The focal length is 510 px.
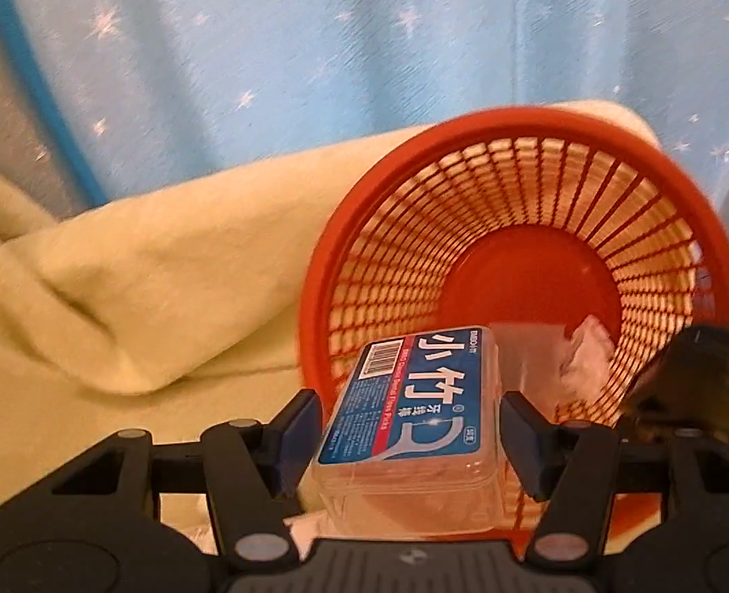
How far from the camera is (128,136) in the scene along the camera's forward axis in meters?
0.41

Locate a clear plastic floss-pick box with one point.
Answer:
[416,416]

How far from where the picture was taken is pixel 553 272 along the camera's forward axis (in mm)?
355

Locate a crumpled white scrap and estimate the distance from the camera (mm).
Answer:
[587, 360], 321 mm

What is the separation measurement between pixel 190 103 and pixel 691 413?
42.6cm

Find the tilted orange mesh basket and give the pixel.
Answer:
(652, 199)

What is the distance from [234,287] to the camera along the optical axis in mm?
363

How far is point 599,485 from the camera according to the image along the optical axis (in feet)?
0.24

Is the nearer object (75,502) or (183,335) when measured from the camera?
(75,502)

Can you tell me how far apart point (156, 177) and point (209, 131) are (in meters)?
0.07

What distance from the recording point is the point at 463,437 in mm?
120

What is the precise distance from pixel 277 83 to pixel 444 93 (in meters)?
0.16

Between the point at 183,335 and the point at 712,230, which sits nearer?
the point at 712,230

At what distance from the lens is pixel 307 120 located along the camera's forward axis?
447mm

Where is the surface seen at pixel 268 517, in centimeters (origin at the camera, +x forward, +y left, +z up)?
(7.0, 1.5, -3.3)

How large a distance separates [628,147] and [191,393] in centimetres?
39.0

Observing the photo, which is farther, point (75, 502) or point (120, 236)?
point (120, 236)

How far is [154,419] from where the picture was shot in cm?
41.7

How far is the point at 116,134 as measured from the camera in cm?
40.7

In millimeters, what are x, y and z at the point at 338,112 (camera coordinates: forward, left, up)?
(448, 26, 168)
